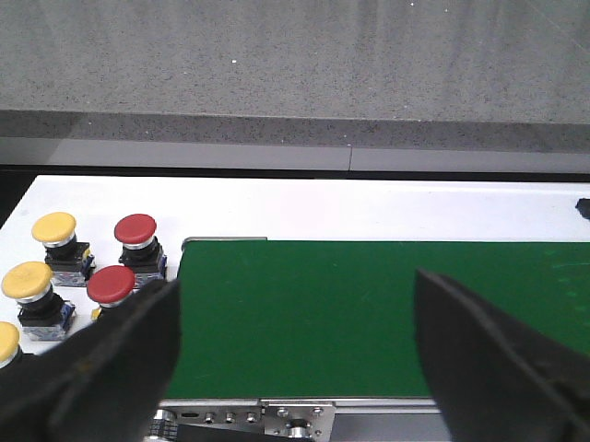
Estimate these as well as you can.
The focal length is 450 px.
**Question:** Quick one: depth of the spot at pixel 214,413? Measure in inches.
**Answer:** About 12 in

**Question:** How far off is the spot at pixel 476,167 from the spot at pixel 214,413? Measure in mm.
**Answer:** About 452 mm

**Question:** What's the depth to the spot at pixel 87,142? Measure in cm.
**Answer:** About 58 cm

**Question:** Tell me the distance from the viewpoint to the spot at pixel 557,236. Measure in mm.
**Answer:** About 530 mm

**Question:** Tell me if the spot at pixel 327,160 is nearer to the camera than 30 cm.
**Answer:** No

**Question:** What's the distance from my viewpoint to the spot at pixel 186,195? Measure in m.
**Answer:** About 0.58 m

